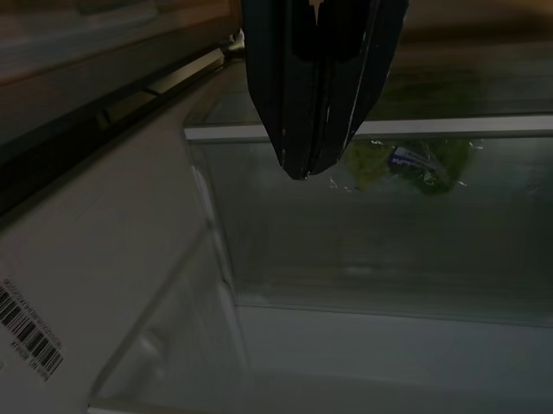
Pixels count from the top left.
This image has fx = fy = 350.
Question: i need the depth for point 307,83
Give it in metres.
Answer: Approximately 0.073 m.

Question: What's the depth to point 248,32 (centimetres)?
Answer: About 6.9 cm.

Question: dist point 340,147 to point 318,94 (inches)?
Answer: 0.7 in

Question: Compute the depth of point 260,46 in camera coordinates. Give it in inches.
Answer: About 2.8 in.

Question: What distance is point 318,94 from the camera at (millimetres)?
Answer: Its depth is about 75 mm.

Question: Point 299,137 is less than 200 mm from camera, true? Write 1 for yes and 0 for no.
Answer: 1

